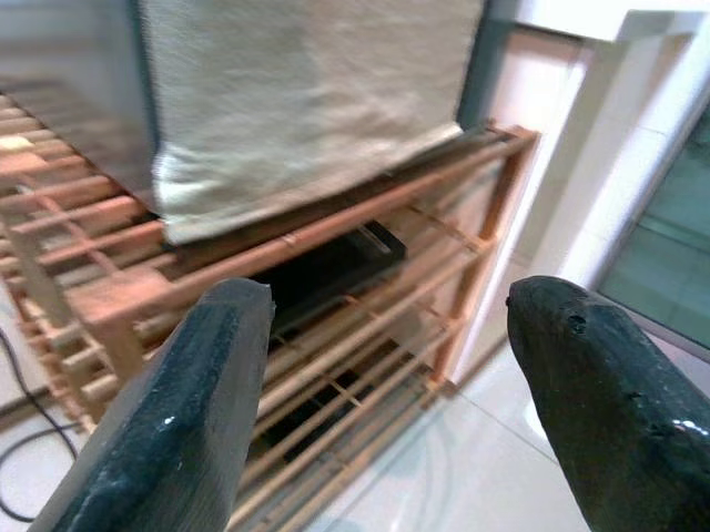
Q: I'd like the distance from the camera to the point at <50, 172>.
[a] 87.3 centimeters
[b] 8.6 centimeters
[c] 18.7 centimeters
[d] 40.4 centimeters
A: d
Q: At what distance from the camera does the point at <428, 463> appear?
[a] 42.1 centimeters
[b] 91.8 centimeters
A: b
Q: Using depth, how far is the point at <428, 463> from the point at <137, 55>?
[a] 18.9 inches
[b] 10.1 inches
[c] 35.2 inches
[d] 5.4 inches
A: c
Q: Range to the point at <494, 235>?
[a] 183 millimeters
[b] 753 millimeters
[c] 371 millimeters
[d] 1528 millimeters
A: b
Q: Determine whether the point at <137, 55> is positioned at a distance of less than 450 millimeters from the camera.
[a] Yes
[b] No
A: a
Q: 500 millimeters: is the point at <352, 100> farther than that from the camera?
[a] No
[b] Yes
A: a
